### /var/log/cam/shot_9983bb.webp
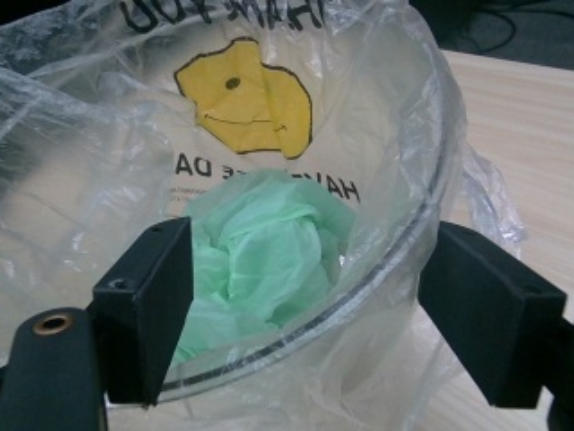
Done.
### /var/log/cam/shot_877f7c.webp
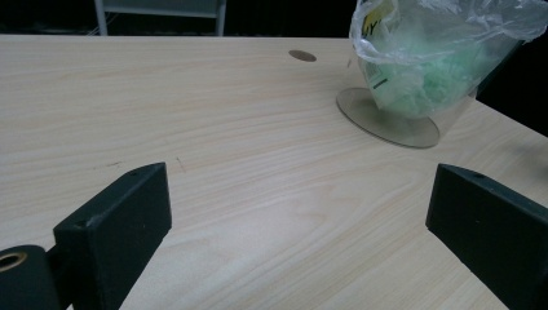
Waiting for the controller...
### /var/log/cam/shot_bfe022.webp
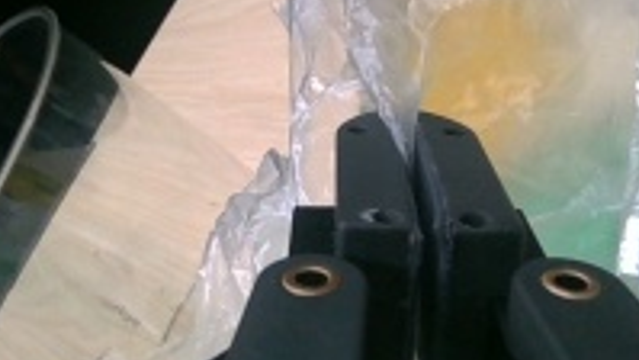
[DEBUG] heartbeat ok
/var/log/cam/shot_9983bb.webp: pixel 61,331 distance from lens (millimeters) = 60
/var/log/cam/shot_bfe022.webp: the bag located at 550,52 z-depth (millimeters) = 145
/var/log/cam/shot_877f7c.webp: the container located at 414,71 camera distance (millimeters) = 288
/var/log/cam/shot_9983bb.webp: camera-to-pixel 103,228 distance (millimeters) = 216
